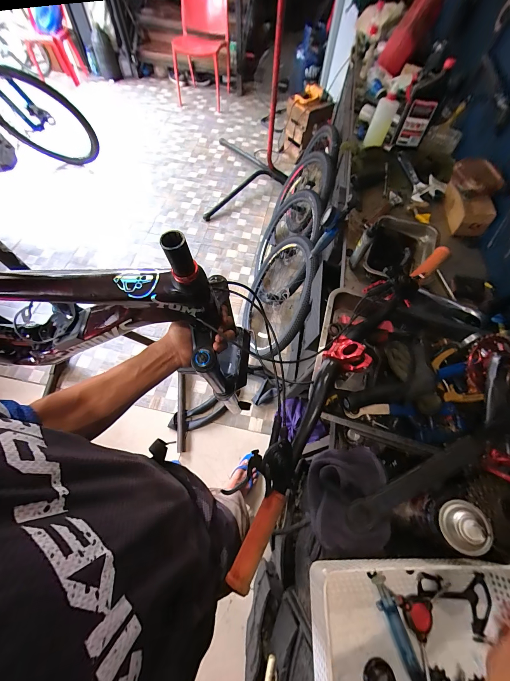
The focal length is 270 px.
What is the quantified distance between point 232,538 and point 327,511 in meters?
0.18

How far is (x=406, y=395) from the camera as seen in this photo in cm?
48.1

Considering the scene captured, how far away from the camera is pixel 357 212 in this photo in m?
0.88

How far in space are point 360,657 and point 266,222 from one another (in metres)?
2.23

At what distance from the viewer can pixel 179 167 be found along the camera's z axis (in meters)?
2.25

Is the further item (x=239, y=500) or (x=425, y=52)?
(x=425, y=52)

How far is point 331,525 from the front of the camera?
0.47 m

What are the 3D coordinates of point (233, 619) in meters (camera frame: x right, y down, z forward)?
(-0.086, 1.094, 1.062)

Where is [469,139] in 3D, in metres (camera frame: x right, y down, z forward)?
(0.751, -0.700, 0.942)

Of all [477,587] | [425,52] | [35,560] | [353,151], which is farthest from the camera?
[425,52]

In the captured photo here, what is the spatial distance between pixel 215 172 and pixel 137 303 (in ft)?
7.98

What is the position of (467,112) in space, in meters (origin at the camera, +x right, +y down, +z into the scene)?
(0.800, -0.858, 1.017)

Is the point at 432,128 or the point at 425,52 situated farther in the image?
the point at 425,52

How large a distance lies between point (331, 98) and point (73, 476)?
9.249 feet

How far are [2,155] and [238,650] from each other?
2641mm

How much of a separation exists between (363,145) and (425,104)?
21.7 centimetres

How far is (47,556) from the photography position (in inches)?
6.61

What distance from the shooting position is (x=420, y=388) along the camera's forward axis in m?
0.47

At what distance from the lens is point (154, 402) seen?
1406 mm

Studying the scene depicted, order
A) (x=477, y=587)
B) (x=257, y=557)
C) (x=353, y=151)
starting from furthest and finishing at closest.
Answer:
1. (x=353, y=151)
2. (x=477, y=587)
3. (x=257, y=557)

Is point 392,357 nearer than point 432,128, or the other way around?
point 392,357

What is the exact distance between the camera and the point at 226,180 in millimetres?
2206

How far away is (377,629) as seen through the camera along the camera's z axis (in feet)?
1.33
